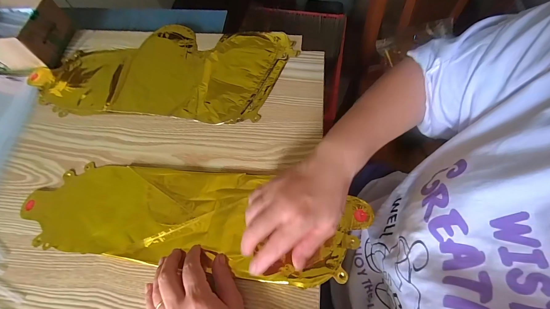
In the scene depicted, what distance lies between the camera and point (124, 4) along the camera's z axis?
4.079 feet

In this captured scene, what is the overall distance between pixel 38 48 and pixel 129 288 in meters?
0.448

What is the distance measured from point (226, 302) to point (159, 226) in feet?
0.437

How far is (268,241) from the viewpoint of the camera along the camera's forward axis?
0.846 ft

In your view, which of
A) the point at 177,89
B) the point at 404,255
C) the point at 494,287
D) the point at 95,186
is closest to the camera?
the point at 494,287

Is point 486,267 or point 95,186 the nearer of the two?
point 486,267

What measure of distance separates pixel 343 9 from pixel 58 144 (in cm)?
199.3

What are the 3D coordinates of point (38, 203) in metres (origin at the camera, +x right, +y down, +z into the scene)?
(-0.336, 0.069, 0.352)

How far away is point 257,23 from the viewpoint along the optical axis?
93.9 centimetres

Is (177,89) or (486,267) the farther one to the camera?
(177,89)

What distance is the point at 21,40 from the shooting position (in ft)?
1.365

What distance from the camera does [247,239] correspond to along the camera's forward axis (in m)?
0.259

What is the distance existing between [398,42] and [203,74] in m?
0.729

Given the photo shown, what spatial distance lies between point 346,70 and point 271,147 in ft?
3.764

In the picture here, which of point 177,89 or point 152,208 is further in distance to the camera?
point 177,89

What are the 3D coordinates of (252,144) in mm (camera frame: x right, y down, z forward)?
(-34, -15, 378)

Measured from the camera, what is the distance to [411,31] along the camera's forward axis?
84.2 centimetres

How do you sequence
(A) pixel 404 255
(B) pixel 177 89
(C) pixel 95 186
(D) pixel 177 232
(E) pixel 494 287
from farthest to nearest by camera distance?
(B) pixel 177 89, (C) pixel 95 186, (D) pixel 177 232, (A) pixel 404 255, (E) pixel 494 287

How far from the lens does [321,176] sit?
25.5cm

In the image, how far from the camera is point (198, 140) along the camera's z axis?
38.6 cm

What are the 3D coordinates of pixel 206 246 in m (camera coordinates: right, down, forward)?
(-0.088, 0.117, 0.315)

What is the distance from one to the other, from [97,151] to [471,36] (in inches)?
20.67

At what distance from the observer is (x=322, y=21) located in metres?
0.917
